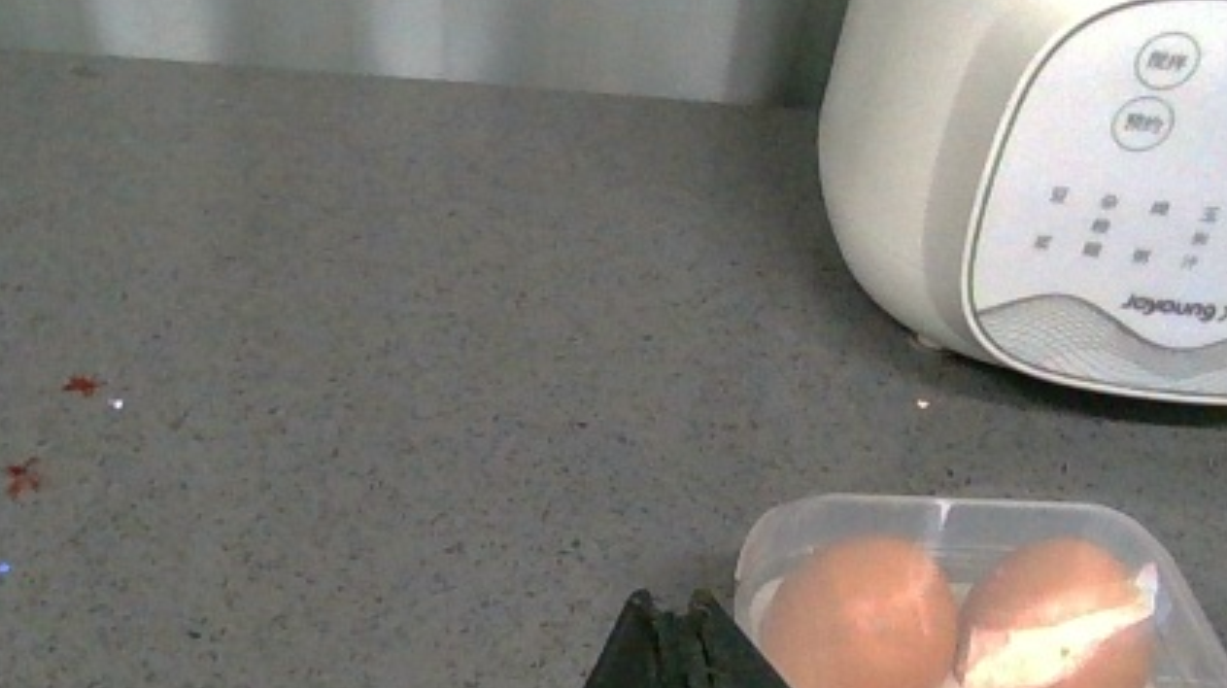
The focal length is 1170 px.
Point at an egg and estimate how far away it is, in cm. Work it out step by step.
Position in the image: (1059, 619)
Edges: (963, 636), (1152, 636)
Apparent size = 1152 - 963 = 189 px
Physical size ~ 3.7 cm
Depth = focal length * physical size / apparent size = 1170 * 3.7 / 189 = 22.9 cm
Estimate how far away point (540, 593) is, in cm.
31.7
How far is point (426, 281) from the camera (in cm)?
45.6
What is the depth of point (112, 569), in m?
0.316
